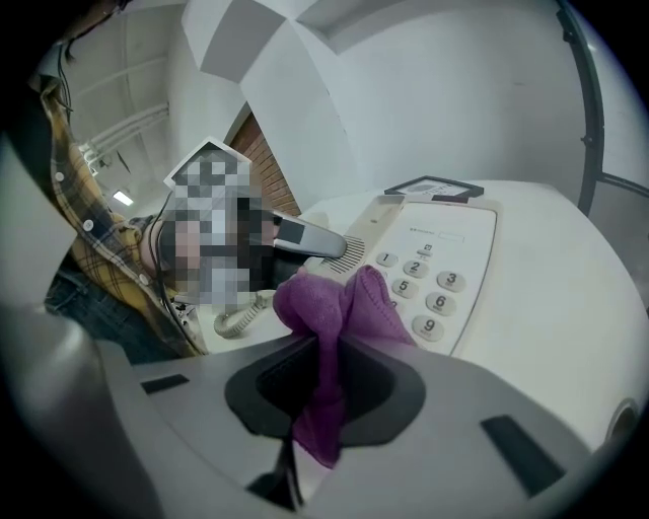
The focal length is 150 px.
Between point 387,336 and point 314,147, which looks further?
point 314,147

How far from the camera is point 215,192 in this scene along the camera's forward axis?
102mm

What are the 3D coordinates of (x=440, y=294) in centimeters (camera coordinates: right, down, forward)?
(7.8, 2.6, 8.9)

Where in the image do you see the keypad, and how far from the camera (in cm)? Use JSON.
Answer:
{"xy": [426, 283], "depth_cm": 10.0}

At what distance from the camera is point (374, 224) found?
0.179 meters

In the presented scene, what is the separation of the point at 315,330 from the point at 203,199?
133 mm

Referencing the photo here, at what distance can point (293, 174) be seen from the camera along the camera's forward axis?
679 millimetres

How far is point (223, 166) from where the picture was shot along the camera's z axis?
106 mm

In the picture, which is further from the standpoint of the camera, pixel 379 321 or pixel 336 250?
pixel 336 250

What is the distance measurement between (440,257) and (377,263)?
2.14 inches

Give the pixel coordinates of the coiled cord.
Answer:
(238, 319)

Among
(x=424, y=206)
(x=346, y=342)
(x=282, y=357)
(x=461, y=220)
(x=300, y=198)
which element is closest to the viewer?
(x=282, y=357)

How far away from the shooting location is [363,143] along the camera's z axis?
0.412 m

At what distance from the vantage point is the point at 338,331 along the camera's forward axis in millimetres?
99

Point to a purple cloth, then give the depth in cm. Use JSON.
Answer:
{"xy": [335, 304], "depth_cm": 10.7}

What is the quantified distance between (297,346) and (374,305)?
0.194 ft

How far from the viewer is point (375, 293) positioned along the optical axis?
0.109 metres

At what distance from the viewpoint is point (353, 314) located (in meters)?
0.107

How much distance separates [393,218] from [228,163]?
17.5 cm

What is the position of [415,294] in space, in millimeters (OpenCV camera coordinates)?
(64, 27, 101)
